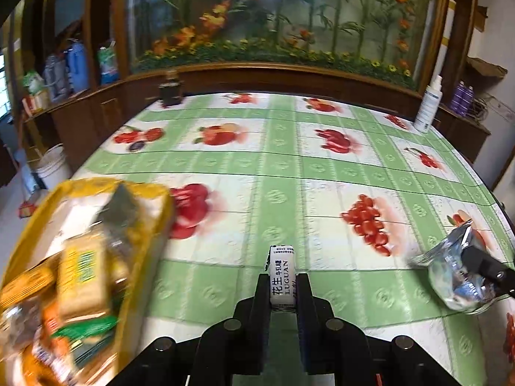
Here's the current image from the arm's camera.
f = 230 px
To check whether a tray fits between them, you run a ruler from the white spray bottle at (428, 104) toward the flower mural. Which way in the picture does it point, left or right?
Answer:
left
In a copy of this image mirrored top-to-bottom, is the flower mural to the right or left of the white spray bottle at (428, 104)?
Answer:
left
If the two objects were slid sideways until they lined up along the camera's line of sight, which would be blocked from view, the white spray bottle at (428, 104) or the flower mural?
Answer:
the flower mural
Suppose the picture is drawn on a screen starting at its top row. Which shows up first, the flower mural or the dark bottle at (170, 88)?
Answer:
the flower mural
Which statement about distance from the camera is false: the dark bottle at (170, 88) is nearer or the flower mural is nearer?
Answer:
the flower mural is nearer
